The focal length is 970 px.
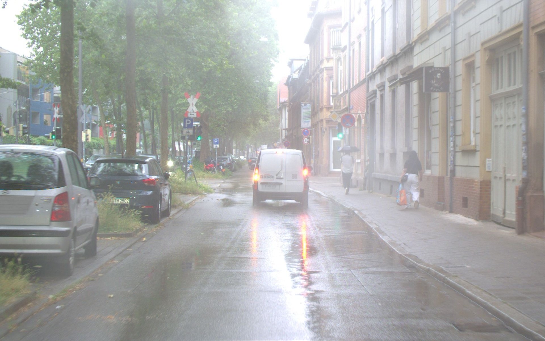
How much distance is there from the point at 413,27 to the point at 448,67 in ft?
20.4

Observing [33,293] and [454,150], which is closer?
[33,293]

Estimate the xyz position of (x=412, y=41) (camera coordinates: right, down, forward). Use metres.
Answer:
(4.58, -4.03, 31.35)

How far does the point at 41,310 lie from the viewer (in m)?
9.24

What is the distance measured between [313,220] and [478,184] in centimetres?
912

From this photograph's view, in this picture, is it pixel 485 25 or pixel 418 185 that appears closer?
pixel 485 25

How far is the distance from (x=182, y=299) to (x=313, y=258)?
1938cm

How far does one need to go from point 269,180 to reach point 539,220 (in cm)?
1385

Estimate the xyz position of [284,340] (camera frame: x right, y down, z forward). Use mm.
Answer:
(112, 1420, 8017)

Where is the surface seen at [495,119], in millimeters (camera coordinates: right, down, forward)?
(4664, -986, 20195)

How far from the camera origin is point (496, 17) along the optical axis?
1989 centimetres

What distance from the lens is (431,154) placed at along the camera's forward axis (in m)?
28.1

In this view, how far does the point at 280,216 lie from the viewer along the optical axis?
29.6 m

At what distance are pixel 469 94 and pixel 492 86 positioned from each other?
2.25 meters

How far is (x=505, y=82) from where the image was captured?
20134 millimetres

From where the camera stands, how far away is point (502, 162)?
794 inches

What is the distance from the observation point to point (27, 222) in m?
11.3

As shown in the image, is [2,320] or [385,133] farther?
[385,133]

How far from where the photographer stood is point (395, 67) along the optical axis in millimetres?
35150

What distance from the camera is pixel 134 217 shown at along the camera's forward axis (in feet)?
59.2

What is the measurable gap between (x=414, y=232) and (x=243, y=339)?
11890 mm

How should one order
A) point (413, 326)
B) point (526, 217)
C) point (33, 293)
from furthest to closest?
point (526, 217), point (33, 293), point (413, 326)

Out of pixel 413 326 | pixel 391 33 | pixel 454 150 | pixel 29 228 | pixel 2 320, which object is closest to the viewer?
pixel 2 320
